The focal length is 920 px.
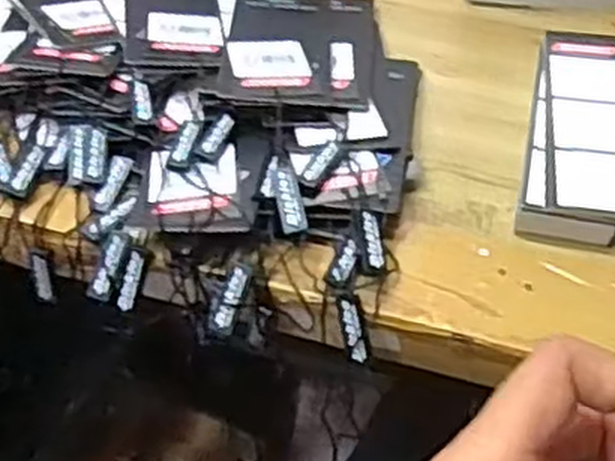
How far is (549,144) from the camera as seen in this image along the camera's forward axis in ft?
1.259

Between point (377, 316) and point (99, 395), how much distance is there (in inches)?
24.27

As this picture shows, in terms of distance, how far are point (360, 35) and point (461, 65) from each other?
0.054 m

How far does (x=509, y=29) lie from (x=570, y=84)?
0.276 ft

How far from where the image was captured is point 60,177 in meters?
0.405

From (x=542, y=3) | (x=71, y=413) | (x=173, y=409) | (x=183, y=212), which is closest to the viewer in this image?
(x=183, y=212)

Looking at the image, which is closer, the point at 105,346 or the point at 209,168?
the point at 209,168

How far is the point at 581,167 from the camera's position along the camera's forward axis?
374mm

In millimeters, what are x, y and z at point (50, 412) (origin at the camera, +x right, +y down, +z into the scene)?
(-229, 160, 877)

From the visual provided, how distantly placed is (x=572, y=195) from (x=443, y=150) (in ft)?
0.230

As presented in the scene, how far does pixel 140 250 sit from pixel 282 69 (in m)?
0.104

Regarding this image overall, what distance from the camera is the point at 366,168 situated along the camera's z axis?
386 mm

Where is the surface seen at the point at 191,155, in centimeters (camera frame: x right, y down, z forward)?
(-4.8, -3.2, 39.0)

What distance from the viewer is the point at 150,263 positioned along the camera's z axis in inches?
14.81

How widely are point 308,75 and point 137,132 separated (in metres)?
0.079

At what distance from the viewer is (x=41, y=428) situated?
0.872 meters

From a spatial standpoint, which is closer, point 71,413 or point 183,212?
point 183,212

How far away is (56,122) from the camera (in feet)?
1.374

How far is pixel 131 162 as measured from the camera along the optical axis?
40.4cm

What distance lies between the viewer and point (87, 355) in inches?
35.02

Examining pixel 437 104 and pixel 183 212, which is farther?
pixel 437 104

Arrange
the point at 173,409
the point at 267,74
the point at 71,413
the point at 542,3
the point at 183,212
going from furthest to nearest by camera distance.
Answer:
the point at 173,409 > the point at 71,413 > the point at 542,3 > the point at 267,74 > the point at 183,212

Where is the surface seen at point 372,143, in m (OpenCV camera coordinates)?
(0.028, -0.038, 0.395)
